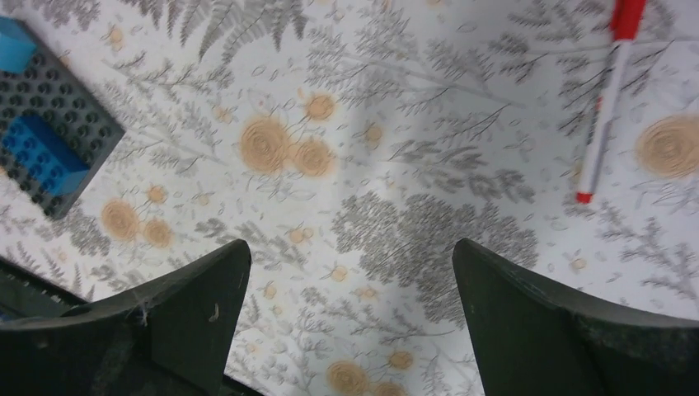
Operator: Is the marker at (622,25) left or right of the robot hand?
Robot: That's right.
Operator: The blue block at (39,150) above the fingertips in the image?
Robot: Yes.
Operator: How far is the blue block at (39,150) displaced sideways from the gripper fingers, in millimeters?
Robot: Estimate: 266 mm left.
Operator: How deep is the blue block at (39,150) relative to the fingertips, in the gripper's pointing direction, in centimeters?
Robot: 14.4 cm along the approach axis.
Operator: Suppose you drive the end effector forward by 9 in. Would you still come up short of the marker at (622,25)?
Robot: No.
